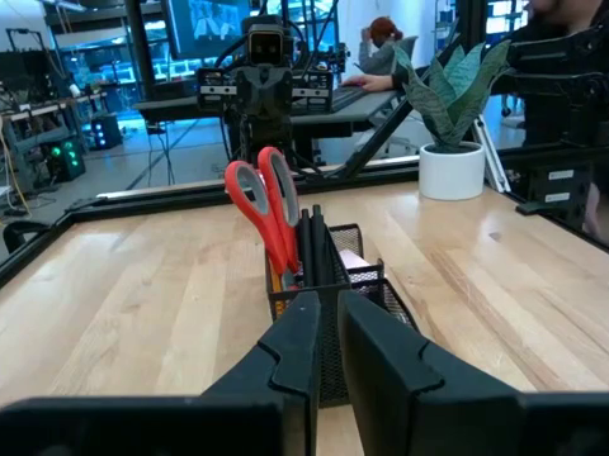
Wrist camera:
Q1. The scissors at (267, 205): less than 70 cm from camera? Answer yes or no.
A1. Yes.

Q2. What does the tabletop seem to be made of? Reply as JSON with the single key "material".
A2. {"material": "wood"}

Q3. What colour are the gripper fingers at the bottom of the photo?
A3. black

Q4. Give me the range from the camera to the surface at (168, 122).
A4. Around 129.2 cm.

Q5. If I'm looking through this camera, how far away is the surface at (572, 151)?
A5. Around 74.1 cm.

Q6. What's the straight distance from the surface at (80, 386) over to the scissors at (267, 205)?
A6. Around 21.8 cm.

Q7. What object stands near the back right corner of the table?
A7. a potted plant

